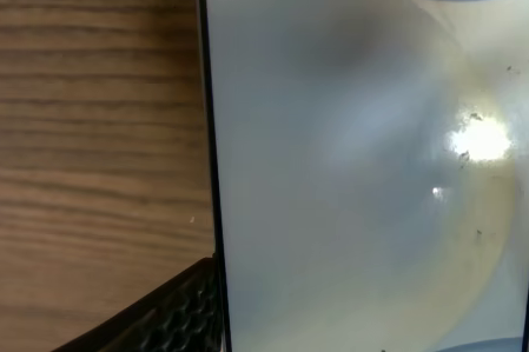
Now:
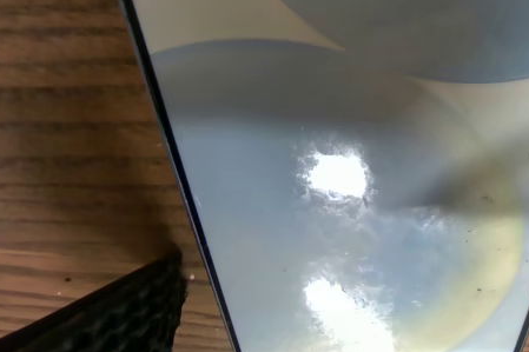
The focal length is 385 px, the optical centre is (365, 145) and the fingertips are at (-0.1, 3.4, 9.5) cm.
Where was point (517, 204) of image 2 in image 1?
[504, 120]
